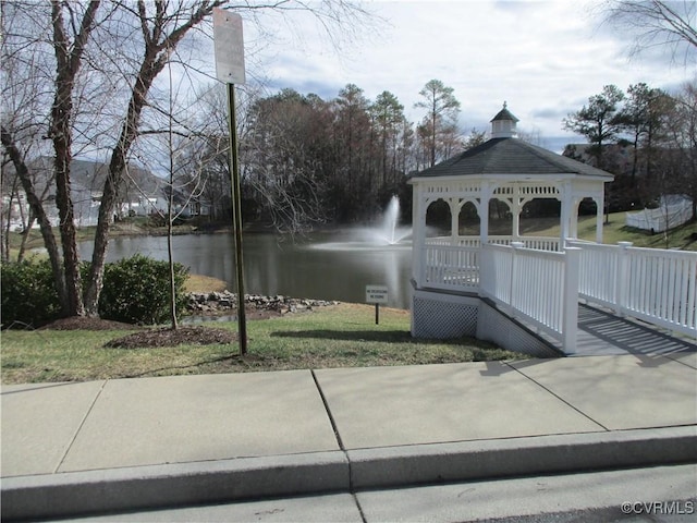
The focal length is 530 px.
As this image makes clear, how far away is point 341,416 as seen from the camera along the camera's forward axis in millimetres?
4059

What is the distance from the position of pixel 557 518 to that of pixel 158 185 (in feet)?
22.2

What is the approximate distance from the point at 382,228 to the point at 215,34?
54.8 m

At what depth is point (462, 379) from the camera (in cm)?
498

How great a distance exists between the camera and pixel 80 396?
450cm

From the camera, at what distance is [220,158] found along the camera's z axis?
9477 mm

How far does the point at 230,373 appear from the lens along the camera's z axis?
17.0 ft

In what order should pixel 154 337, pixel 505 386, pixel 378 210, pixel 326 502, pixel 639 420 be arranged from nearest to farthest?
pixel 326 502 < pixel 639 420 < pixel 505 386 < pixel 154 337 < pixel 378 210

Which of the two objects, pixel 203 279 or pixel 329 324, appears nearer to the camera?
pixel 329 324

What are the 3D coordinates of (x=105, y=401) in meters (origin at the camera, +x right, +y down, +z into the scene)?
(-2.01, 1.16, 4.38)

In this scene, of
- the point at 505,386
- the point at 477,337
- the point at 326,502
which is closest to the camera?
the point at 326,502

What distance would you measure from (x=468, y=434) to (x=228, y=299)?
15.1 metres

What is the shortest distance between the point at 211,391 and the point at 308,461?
159 cm

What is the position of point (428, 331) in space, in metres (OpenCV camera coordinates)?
(1.56, 1.37, 10.30)

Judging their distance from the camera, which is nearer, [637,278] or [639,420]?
[639,420]

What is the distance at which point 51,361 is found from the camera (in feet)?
18.6

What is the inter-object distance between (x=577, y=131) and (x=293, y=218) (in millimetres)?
52730

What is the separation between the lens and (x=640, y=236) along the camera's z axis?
37.4 meters

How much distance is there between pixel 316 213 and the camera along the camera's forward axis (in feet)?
38.1

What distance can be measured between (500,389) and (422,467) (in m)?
1.60

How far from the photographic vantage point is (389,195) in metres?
63.5

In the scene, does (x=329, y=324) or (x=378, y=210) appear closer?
(x=329, y=324)

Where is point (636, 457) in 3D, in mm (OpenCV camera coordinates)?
(1993, 1353, 3668)
